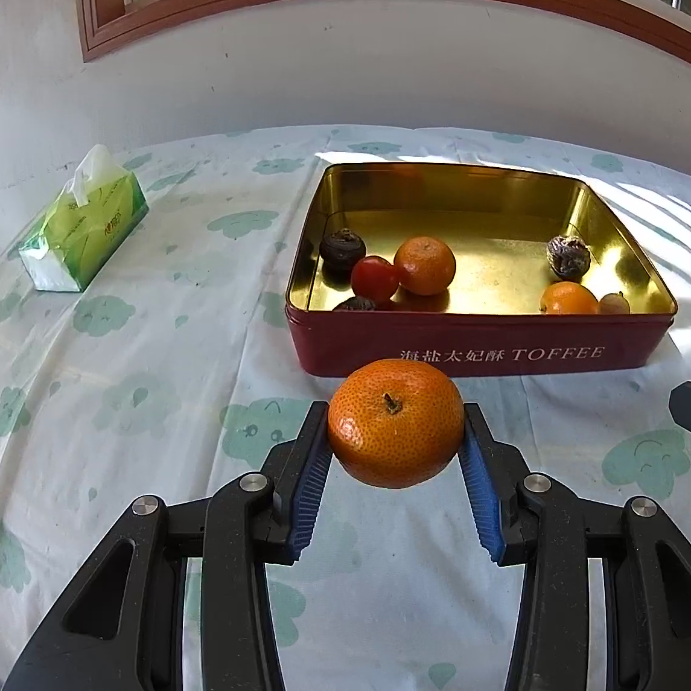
### Which vertical direction in the frame gets the large orange seen at (396, 417) over to the dark round fruit seen at (343, 248)?
up

### In the photo, compared with the green tissue pack, is the large orange seen at (396, 417) down or up?
down

### Quick check: is the large orange seen at (396, 417) narrow enough for fingers that open to 6 centimeters?
yes

